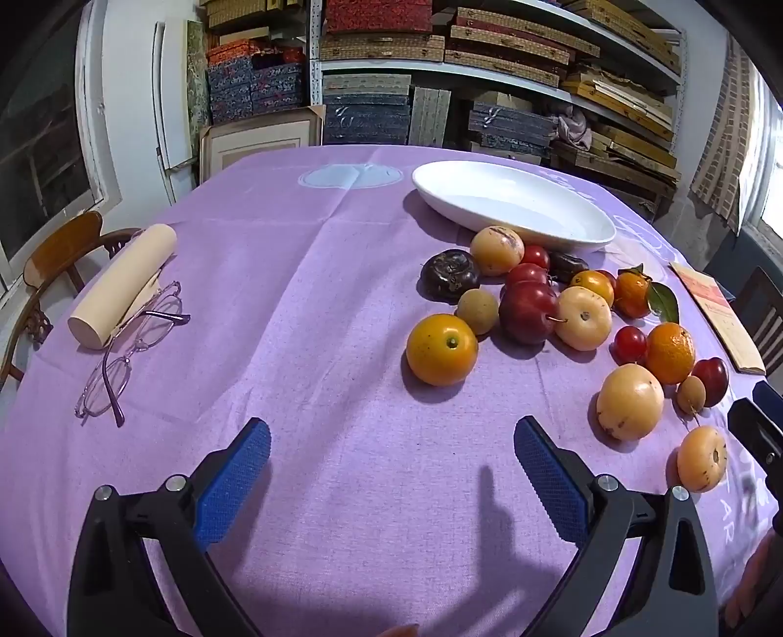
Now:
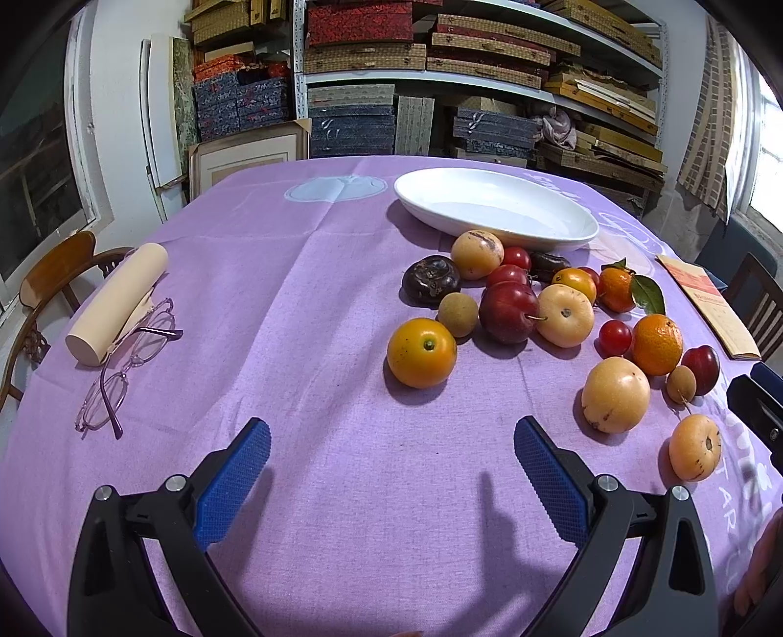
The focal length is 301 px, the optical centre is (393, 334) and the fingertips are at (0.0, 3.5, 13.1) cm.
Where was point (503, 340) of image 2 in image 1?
[521, 340]
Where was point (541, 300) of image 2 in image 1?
[562, 302]
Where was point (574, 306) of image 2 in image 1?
[594, 309]
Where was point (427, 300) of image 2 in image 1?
[446, 294]
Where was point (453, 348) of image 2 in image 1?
[475, 346]
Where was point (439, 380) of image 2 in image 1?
[458, 379]
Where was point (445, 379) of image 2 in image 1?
[464, 378]
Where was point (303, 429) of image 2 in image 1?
[316, 424]
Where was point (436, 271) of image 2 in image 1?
[456, 265]
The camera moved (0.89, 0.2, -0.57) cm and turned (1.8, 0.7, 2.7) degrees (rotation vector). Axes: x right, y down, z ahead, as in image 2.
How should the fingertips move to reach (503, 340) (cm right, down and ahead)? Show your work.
Same point in image 1: (521, 340)
Lens distortion: too large to triangulate
Estimated depth ≈ 18.1 cm
Right of the camera ≈ 6.9 cm
Down from the camera ≈ 0.4 cm
From the fingertips = (right, down, depth) - fingertips = (6.9, 0.4, 18.1) - (0.0, 3.5, 13.1) = (6.9, -3.1, 5.0) cm
Between the fingers? no
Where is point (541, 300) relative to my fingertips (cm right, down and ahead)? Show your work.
Same point in image 1: (562, 302)
Lens distortion: too large to triangulate
Estimated depth ≈ 18.7 cm
Right of the camera ≈ 10.1 cm
Down from the camera ≈ -2.3 cm
From the fingertips = (right, down, depth) - fingertips = (10.1, -2.3, 18.7) - (0.0, 3.5, 13.1) = (10.1, -5.8, 5.6) cm
Between the fingers? no
